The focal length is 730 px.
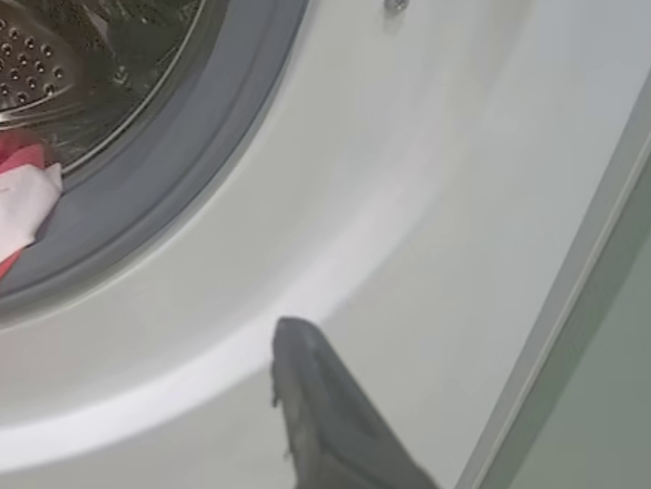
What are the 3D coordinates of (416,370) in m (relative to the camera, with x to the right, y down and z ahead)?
(0.041, 0.060, 0.366)

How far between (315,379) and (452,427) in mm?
325

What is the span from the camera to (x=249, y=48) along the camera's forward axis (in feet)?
0.856

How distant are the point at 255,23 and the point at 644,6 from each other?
0.134m

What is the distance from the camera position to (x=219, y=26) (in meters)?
0.256

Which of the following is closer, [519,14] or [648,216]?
[519,14]

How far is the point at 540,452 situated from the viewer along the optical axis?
44.7cm

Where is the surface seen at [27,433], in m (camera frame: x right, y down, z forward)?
(-0.143, 0.092, 0.335)

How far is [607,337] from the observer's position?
40.0 centimetres

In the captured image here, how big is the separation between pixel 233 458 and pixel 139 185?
15.9 centimetres

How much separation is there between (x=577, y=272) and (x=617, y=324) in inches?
1.62

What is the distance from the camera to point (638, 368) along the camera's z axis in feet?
1.397

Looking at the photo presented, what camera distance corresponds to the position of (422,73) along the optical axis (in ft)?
0.942

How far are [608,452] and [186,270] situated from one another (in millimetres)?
291

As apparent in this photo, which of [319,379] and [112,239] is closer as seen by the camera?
[319,379]

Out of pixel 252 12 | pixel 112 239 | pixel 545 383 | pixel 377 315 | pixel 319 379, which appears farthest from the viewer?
pixel 545 383

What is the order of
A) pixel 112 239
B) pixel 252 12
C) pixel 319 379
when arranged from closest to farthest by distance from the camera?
pixel 319 379
pixel 252 12
pixel 112 239

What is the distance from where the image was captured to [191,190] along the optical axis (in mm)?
292

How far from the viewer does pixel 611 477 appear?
48.9 centimetres

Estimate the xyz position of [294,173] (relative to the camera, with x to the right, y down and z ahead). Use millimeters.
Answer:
(-13, -28, 300)

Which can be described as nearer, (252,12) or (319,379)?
(319,379)

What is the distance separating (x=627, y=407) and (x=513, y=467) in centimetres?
6.9

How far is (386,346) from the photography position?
0.349 m
